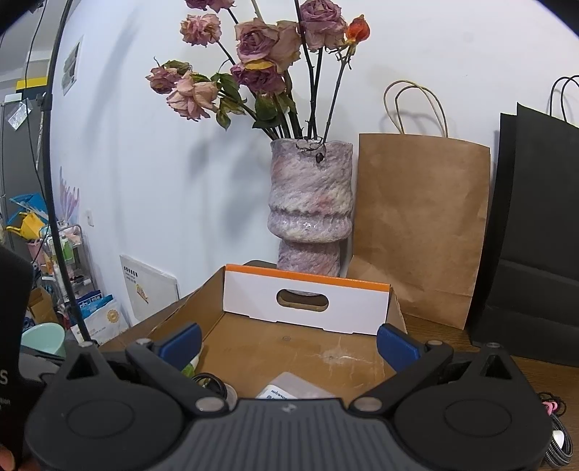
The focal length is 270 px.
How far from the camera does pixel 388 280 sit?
0.395 m

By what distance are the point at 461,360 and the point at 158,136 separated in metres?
0.841

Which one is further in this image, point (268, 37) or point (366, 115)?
point (366, 115)

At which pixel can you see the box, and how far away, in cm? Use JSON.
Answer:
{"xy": [290, 348], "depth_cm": 31.3}

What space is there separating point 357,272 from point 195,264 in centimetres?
48.8

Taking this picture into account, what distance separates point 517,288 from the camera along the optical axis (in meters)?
0.253

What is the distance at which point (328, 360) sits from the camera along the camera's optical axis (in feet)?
0.962

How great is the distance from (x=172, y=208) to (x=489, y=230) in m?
0.758

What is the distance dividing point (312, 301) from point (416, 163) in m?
0.245

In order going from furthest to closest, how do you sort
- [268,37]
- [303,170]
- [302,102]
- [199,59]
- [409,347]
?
[199,59] > [302,102] > [303,170] > [268,37] > [409,347]

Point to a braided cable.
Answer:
[559,438]

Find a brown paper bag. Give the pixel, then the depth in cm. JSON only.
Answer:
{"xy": [420, 225], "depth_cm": 34.7}

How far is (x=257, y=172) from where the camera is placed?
540 mm

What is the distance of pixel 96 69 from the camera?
0.774 meters

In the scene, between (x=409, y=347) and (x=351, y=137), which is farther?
(x=351, y=137)

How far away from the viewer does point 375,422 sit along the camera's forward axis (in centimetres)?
4.9

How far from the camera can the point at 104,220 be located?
1016 millimetres

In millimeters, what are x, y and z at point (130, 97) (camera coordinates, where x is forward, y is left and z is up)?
(689, 562, 569)

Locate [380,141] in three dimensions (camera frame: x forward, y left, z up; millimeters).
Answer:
(360, -134, 177)

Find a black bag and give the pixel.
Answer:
[536,232]

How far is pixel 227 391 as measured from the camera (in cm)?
22.0
